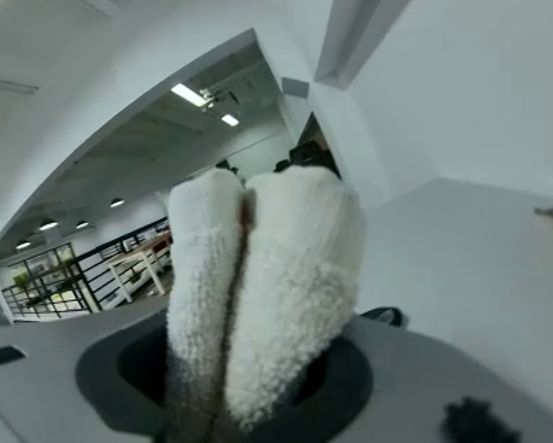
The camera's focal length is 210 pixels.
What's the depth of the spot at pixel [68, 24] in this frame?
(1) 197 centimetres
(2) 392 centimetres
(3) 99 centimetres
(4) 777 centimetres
(3) 99 centimetres
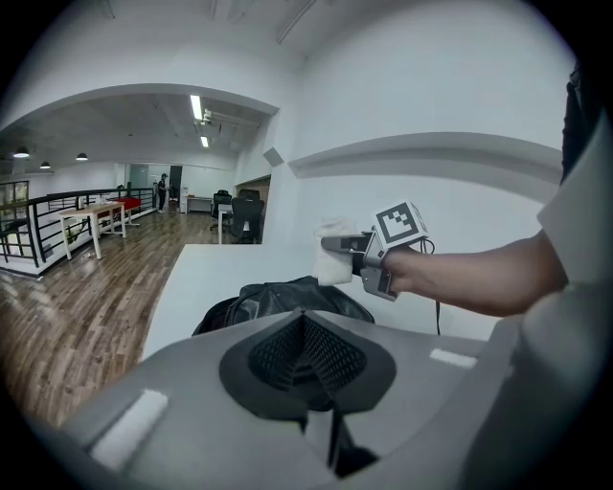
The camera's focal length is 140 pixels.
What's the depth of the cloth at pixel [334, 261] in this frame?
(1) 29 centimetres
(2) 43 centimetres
(1) 29 centimetres
